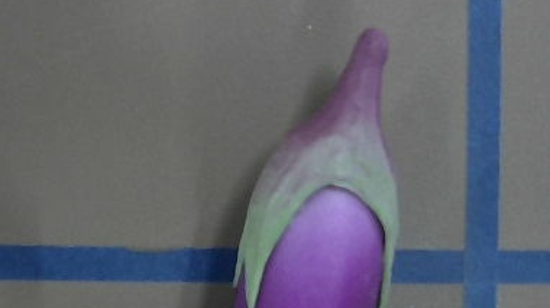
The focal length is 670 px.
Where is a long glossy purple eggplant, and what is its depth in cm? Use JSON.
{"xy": [316, 255], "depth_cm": 15.6}
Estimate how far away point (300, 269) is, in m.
0.156
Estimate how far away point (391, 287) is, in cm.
19.7
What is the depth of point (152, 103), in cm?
19.0
